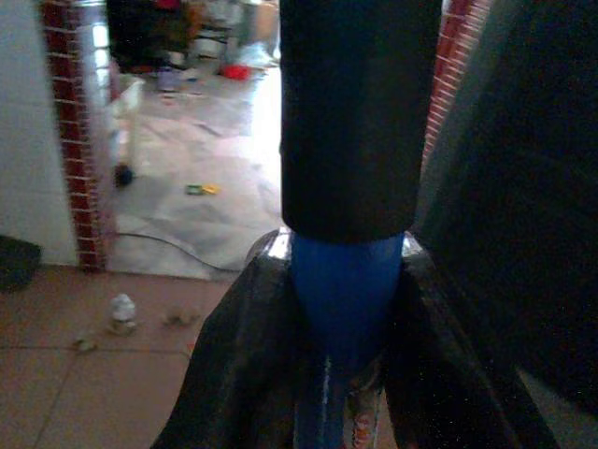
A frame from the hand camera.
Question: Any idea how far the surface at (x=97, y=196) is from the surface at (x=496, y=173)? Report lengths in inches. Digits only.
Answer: 40.4

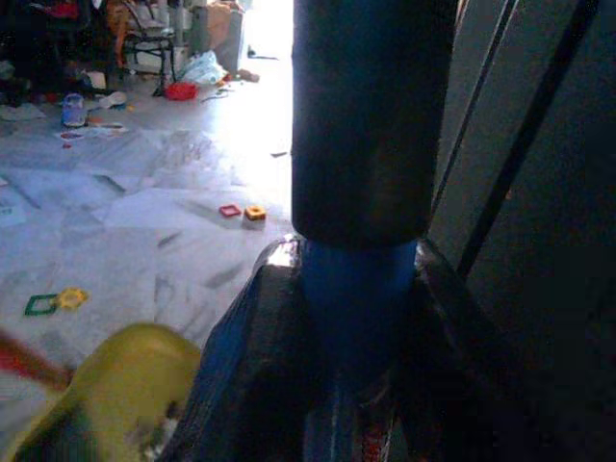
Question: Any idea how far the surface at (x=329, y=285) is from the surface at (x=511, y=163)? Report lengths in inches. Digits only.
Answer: 13.8

